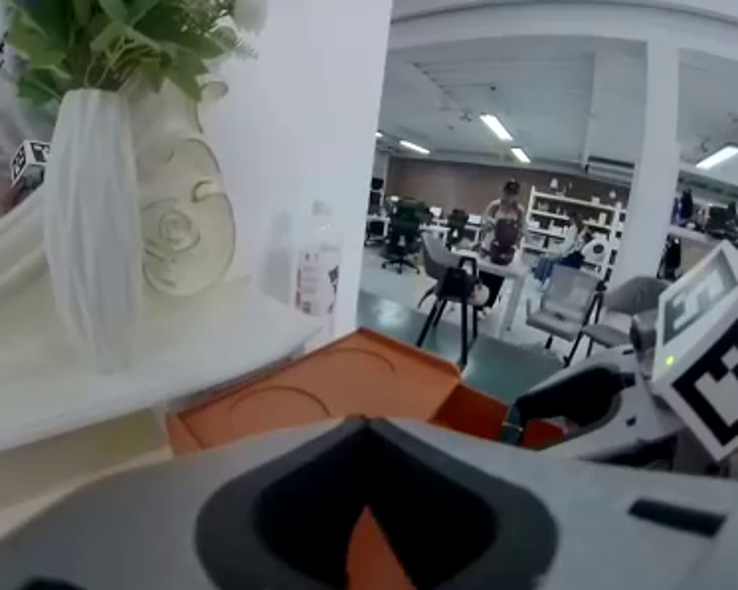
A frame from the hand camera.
* **camera-to-point at 477,400 distance:** 0.30 meters.
* **camera-to-point at 272,416 distance:** 0.22 meters.
* **camera-to-point at 400,216 distance:** 4.70 meters.
* **camera-to-point at 309,62 distance:** 0.38 meters.
* **camera-to-point at 370,321 distance:** 2.65 meters.
